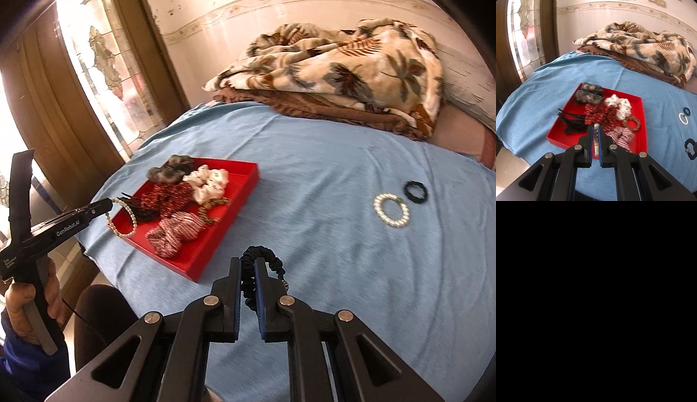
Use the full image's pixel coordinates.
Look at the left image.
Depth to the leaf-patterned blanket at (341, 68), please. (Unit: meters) about 0.354 meters
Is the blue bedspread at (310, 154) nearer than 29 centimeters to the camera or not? no
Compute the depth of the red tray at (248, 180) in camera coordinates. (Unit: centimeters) about 32.9 centimeters
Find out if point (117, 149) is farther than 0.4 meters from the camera yes
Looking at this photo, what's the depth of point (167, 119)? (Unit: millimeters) about 1071 millimeters
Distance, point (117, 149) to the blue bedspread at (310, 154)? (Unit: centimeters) about 100.4 centimeters
